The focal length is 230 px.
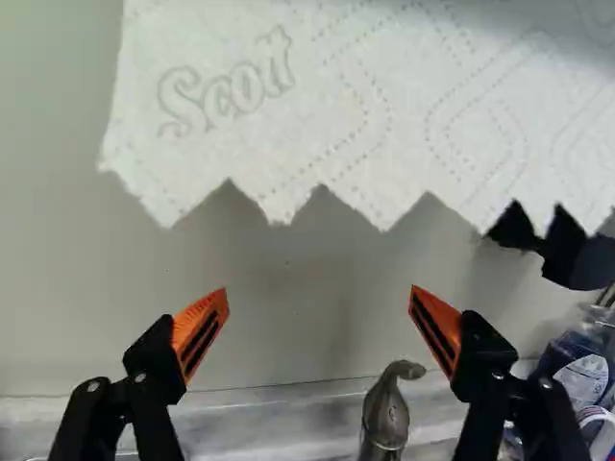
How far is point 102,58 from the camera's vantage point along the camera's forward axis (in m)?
0.188

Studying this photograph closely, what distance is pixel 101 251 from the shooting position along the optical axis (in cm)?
24.3

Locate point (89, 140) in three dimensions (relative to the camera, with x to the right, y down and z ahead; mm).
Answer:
(-210, -91, 207)

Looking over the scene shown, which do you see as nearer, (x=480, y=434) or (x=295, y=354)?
(x=480, y=434)

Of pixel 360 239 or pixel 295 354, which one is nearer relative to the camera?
pixel 360 239

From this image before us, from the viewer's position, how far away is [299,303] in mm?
302

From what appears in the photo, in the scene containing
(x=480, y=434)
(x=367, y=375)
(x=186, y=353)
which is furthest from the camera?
(x=367, y=375)

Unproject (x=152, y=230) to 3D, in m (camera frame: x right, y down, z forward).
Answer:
(-0.175, -0.010, 0.243)

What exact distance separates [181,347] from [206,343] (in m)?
0.032

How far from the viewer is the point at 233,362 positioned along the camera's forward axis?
321mm

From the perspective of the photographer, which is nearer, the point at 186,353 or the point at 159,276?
the point at 186,353

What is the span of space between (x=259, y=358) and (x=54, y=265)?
10.28 inches

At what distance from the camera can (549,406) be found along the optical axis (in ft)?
0.292

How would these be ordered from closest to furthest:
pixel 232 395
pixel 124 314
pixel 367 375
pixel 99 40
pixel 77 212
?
pixel 99 40 → pixel 77 212 → pixel 124 314 → pixel 232 395 → pixel 367 375

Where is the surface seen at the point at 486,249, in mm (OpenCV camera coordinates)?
(231, 13, 315)

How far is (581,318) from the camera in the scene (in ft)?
1.087

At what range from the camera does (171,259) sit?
25.7 centimetres

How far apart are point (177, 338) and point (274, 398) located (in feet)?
0.904

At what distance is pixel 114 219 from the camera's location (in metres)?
0.234

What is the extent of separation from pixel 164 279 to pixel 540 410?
319mm

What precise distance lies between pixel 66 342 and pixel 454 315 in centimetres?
42.3

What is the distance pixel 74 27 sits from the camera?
0.581 ft

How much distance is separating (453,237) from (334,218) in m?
0.161
